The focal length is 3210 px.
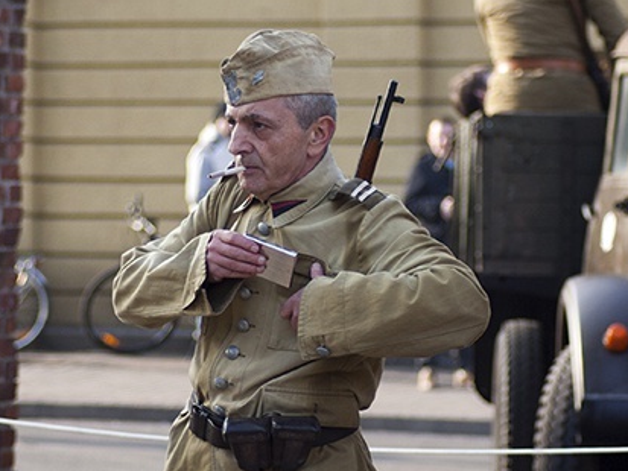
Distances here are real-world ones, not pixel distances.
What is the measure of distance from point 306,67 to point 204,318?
1.81 feet

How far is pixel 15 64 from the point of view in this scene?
11.1m

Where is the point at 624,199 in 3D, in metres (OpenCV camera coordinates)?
(1.29, -0.15, 13.31)

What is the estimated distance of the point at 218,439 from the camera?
6250mm

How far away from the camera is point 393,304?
19.6 feet

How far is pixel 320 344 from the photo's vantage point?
19.8 feet

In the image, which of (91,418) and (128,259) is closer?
(128,259)

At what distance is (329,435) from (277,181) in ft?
1.71

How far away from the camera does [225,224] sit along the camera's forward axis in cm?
666

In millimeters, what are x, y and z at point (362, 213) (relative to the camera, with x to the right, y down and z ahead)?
(96, -43, 6310)

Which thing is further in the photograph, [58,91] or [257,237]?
[58,91]

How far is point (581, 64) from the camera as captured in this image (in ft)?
50.3

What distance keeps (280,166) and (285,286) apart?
0.31 metres

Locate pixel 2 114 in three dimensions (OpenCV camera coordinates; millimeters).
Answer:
(-1074, -417, 11059)

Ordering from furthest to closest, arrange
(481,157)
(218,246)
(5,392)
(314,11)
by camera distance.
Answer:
(314,11) > (481,157) > (5,392) > (218,246)

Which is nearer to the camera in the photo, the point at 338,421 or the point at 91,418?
the point at 338,421

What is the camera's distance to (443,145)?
2238 centimetres

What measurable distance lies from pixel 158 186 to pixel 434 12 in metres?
3.06

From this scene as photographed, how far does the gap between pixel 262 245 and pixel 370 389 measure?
1.52 ft

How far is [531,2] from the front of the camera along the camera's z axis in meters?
15.3

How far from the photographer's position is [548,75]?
15.1 meters

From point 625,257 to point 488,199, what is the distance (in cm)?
132

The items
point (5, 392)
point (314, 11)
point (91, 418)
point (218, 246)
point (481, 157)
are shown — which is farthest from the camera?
point (314, 11)
